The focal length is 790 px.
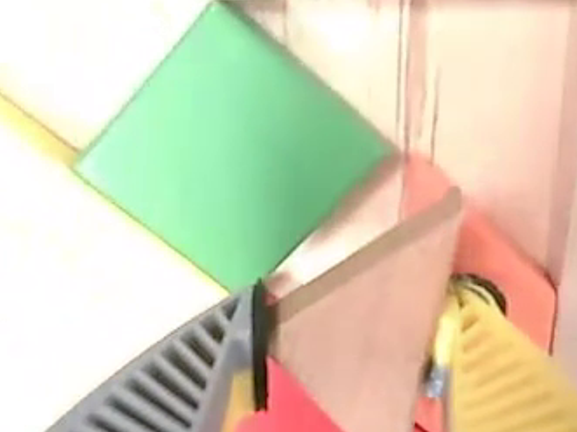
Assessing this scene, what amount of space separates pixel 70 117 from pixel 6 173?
0.013 m

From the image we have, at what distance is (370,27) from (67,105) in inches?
1.83

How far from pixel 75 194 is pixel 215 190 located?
0.022 metres

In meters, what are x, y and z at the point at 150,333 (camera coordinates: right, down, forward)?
(-0.023, 0.020, 0.135)

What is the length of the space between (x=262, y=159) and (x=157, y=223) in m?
0.019

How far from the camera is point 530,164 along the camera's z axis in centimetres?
12.0

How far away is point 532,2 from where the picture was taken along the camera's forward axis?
0.356 ft

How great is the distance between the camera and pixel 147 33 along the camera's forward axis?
113mm

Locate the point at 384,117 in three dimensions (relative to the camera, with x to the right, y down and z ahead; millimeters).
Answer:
(14, -15, 118)

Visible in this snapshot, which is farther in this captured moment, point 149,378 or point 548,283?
point 548,283

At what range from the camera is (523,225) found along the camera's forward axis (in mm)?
125

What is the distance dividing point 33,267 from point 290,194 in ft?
0.143

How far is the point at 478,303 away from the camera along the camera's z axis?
11.6 cm

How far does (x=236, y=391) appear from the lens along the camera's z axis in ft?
0.357

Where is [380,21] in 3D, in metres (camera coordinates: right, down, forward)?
(0.013, -0.027, 0.111)

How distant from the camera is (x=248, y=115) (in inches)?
4.56

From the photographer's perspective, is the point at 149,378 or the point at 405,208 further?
the point at 405,208

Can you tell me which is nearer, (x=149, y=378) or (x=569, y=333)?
(x=149, y=378)

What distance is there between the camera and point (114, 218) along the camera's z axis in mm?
125

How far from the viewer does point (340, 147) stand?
0.118 meters

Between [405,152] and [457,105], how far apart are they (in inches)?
0.42
